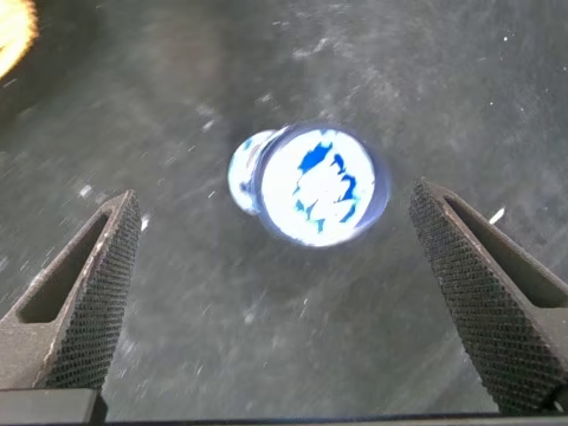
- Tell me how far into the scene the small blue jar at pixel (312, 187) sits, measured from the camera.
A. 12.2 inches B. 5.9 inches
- B. 5.9 inches
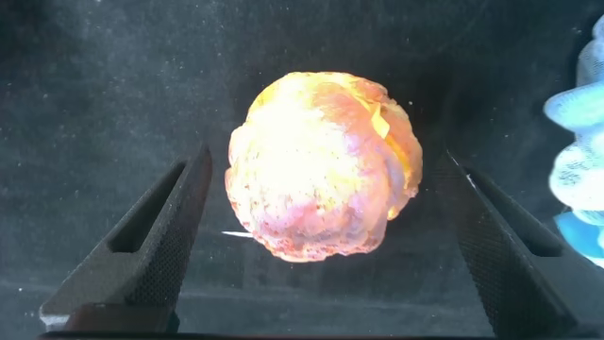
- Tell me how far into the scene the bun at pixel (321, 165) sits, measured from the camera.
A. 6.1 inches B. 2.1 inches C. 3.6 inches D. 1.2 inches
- C. 3.6 inches
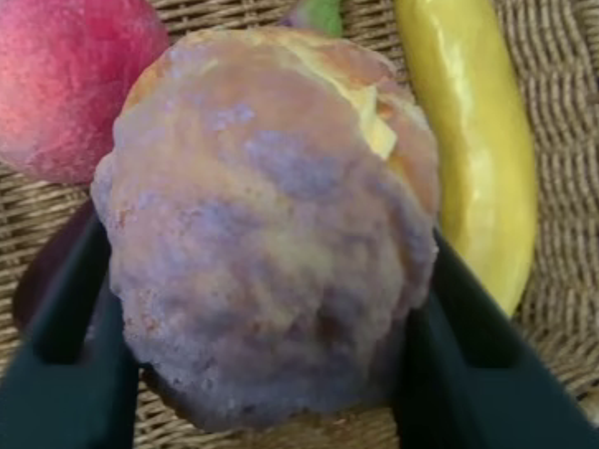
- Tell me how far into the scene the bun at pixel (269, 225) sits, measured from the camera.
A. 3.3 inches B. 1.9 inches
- A. 3.3 inches
